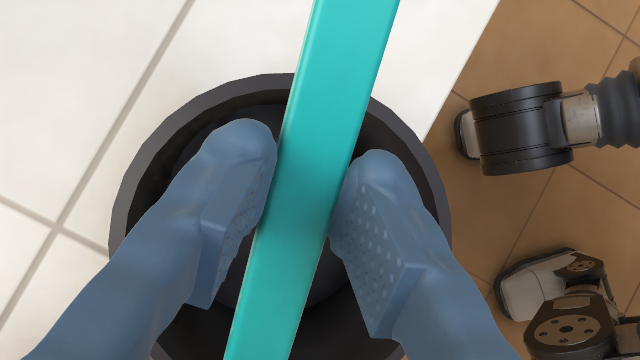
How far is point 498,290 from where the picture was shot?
1.053 metres

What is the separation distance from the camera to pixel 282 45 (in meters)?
0.249

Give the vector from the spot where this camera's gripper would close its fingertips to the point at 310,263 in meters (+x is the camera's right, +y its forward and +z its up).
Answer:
(0.002, 0.003, -0.021)

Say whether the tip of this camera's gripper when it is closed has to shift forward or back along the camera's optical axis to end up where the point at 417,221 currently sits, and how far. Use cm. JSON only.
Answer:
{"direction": "back", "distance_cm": 2.0}

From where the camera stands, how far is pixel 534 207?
1081 mm

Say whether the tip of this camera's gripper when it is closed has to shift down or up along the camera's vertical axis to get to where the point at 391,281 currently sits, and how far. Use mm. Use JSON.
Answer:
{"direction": "down", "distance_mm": 19}

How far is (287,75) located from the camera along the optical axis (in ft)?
0.530

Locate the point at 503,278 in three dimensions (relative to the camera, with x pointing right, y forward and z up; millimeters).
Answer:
(369, 1052, -198)

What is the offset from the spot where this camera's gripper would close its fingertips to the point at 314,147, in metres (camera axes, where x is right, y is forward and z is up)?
(0.003, -0.011, 0.009)

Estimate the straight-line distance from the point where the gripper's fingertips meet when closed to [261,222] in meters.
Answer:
0.015

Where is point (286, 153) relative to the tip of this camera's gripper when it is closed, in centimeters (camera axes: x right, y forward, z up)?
(-0.4, -1.0, 0.7)

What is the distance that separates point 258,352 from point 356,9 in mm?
97

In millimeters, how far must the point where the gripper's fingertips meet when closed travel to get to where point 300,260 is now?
20

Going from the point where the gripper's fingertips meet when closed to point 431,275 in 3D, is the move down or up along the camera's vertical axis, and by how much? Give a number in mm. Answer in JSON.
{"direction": "down", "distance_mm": 17}

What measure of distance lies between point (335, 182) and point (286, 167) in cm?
1.3

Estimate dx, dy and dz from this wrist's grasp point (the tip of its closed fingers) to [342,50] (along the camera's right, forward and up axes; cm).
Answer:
(0.9, -2.0, 3.0)

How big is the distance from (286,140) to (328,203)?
0.020m

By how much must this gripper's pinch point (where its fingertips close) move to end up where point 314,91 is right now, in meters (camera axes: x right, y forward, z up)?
(0.003, -0.016, 0.021)

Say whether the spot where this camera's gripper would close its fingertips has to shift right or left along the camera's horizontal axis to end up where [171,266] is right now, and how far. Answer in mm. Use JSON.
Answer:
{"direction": "left", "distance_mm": 20}

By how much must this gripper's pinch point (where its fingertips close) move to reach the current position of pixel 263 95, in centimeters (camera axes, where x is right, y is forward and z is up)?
(-1.5, 4.6, 3.0)
